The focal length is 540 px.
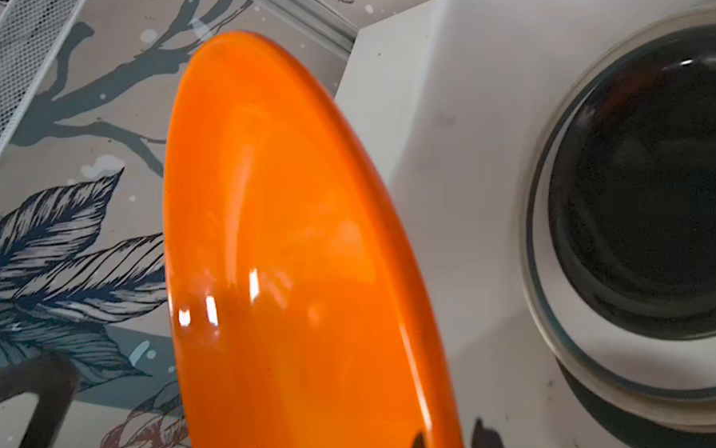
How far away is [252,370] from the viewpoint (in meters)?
0.190

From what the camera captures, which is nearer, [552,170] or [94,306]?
[552,170]

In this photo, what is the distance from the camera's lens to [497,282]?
33.2 cm

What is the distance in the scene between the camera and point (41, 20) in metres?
0.609

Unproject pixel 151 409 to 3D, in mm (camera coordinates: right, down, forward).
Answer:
(-247, 210, 773)

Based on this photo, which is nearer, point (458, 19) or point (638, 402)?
point (638, 402)

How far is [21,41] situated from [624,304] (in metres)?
0.638

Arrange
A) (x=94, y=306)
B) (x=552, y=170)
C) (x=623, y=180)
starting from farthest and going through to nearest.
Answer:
(x=94, y=306), (x=552, y=170), (x=623, y=180)

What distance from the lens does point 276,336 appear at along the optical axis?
182mm

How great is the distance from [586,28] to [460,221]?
152 mm

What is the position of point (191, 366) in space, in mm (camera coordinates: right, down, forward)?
(-52, 42, 200)

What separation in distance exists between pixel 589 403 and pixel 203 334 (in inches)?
8.20

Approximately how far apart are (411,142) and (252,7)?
1.881 ft

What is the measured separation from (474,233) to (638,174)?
0.331 ft

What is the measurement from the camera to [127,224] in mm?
741

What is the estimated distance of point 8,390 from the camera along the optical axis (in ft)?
0.754

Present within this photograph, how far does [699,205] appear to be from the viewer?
0.242 meters

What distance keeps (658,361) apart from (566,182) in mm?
104

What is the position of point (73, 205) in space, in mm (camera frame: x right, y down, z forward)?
(-324, -28, 712)

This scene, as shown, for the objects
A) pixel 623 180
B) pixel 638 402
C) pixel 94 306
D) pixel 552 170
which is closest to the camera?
pixel 638 402

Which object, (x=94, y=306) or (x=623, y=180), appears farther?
(x=94, y=306)

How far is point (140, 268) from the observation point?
753mm

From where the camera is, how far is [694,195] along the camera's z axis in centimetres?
24.5
